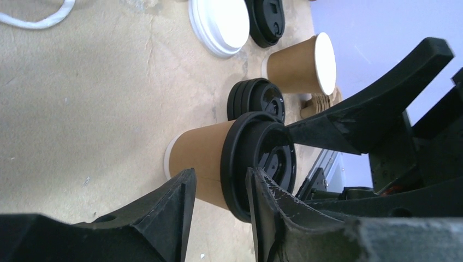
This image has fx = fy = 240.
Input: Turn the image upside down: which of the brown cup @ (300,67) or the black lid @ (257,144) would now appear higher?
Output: The black lid.
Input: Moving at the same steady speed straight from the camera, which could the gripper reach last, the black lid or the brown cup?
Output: The brown cup.
